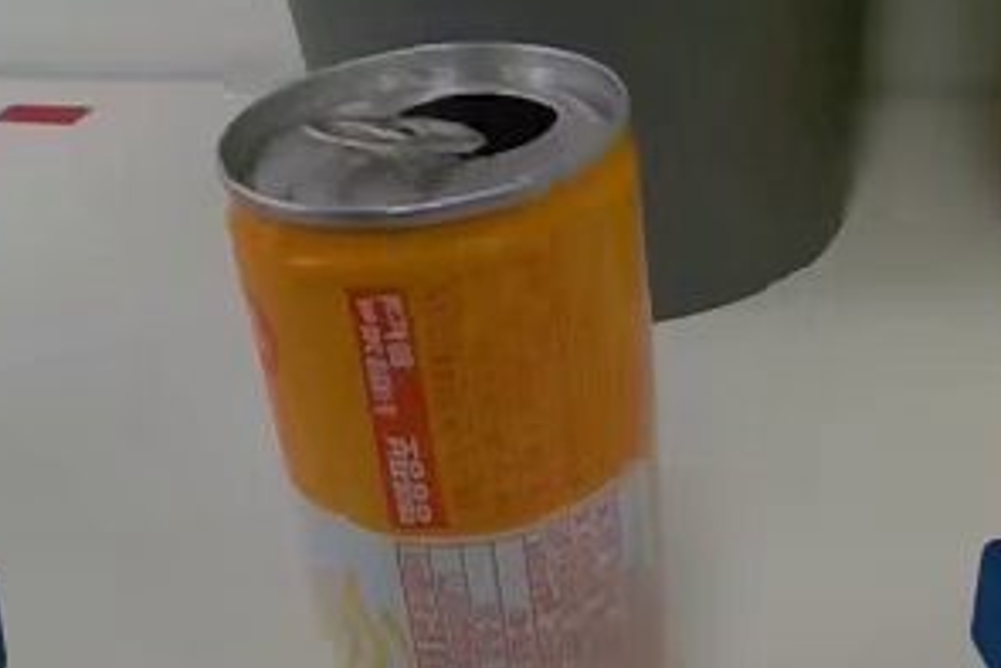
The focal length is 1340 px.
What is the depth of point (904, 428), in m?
0.312
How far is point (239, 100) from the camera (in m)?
0.562
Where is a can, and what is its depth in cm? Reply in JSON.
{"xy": [446, 310], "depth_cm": 14.7}
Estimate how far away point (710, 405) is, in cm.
32.9
